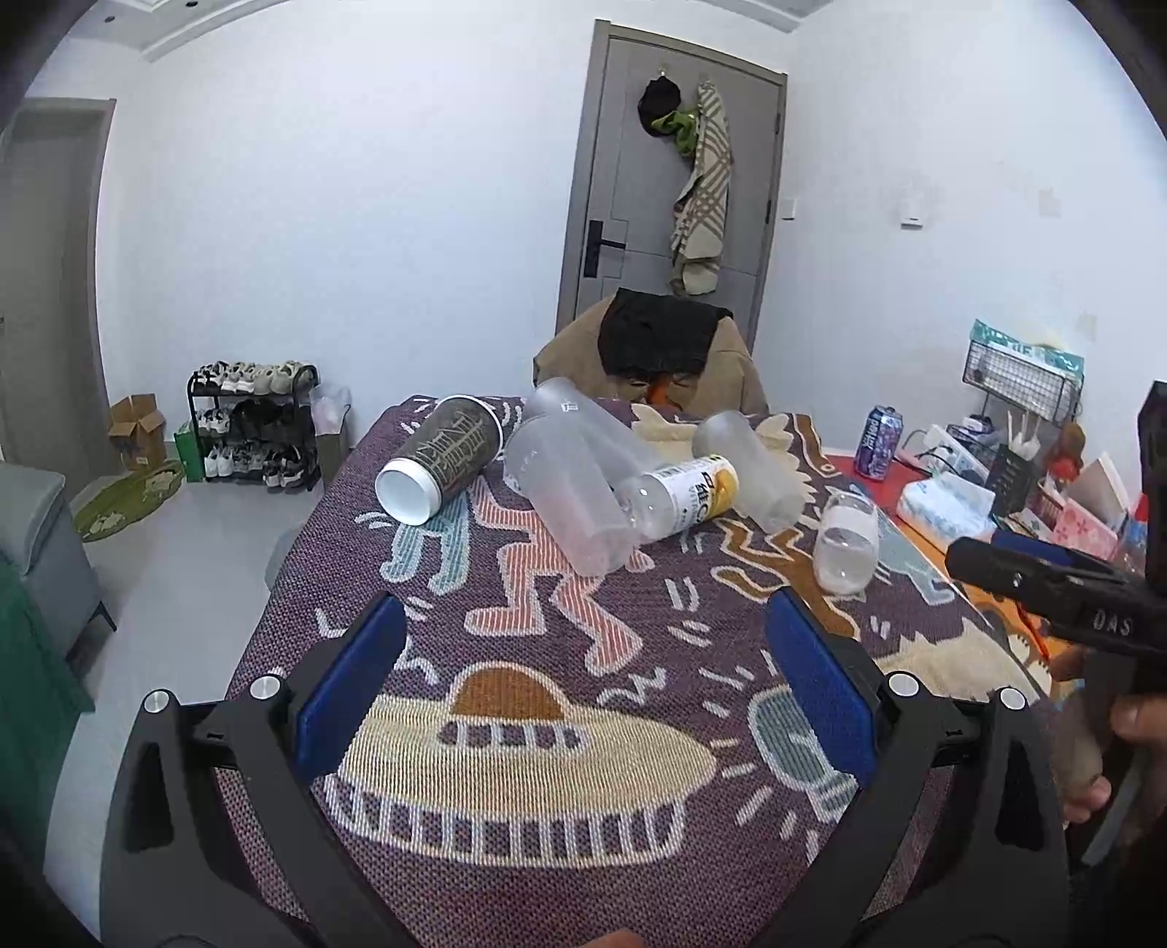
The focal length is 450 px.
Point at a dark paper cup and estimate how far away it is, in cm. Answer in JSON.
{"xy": [456, 443], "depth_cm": 41.3}
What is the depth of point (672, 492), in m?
0.39
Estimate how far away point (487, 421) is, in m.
0.46
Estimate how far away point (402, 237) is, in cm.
149.9
